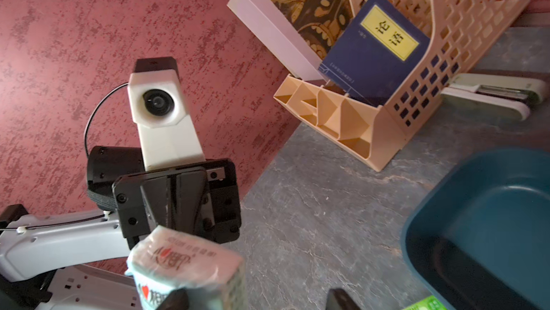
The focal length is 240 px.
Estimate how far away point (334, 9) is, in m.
0.457
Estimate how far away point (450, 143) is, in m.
0.352
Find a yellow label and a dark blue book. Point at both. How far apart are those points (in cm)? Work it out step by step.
Yellow label: at (377, 22), depth ≈ 38.2 cm
Dark blue book: at (379, 49), depth ≈ 39.4 cm
Gap in the image plane ≈ 3.6 cm
Depth gap = 39.4 - 38.2 = 1.2 cm
Distance = √(gap in the image plane² + depth gap²) = √(3.6² + 1.2²) = 3.8 cm
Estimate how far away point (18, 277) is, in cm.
28.9
